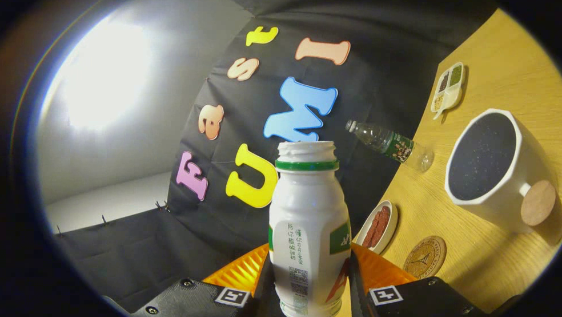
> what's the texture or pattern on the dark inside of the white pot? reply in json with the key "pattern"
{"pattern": "speckled"}
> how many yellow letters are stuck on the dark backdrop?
two letters
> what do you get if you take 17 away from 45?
45 minus 17 is 28.
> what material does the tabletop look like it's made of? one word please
wood
> What's the z-distance of the divided snack tray @ (448, 89) from the camera? (in inches) Use a full sentence.
The estimated depth of the divided snack tray @ (448, 89) from the camera is 11.9in.
